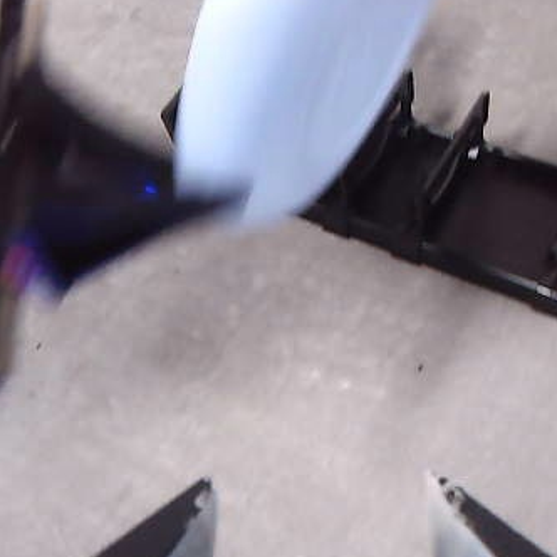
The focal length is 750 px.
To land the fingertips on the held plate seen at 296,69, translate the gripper 1.5 centimetres left, 6.8 centimetres up and 21.7 centimetres forward.
